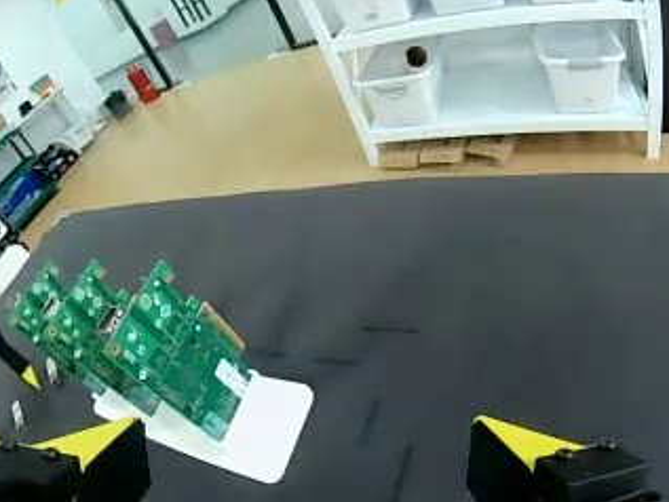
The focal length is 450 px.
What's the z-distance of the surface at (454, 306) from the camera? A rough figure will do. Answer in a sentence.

In this image, the depth of the surface at (454, 306) is roughly 33 centimetres.

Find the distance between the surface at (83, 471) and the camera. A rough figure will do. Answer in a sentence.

The z-distance from the camera to the surface at (83, 471) is 7 centimetres.

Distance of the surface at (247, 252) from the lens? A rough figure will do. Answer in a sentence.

The surface at (247, 252) lies at roughly 47 centimetres from the camera.

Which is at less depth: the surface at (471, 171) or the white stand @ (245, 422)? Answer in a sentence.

Comparing the surface at (471, 171) and the white stand @ (245, 422), the smaller distance from the camera belongs to the white stand @ (245, 422).

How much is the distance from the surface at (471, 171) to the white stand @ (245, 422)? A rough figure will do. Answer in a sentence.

In the real scene, the surface at (471, 171) and the white stand @ (245, 422) are separated by 144 centimetres, point to point.

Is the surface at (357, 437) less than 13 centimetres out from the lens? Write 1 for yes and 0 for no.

0

